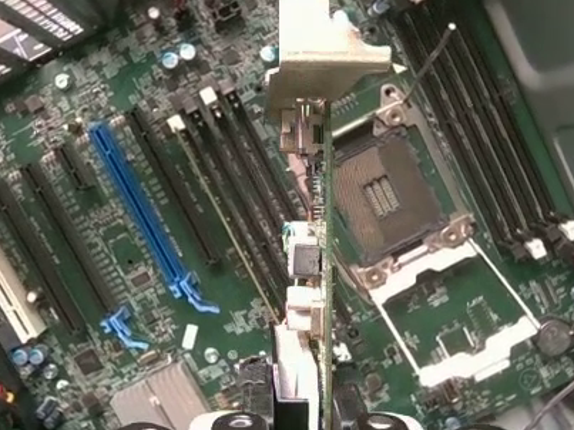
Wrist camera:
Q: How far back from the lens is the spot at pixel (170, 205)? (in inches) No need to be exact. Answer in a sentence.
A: In this image, the depth of the spot at pixel (170, 205) is roughly 12 in.
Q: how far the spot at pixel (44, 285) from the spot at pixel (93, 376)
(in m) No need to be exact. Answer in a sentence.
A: From the spot at pixel (44, 285) to the spot at pixel (93, 376) it is 0.06 m.
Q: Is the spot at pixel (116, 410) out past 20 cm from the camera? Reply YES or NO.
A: YES
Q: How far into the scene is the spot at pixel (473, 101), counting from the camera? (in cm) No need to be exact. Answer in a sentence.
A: The spot at pixel (473, 101) has a depth from the camera of 30 cm.
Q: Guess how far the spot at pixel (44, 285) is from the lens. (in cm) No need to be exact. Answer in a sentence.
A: The camera is separated from the spot at pixel (44, 285) by 29 cm.
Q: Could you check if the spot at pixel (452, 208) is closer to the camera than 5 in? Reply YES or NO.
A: NO
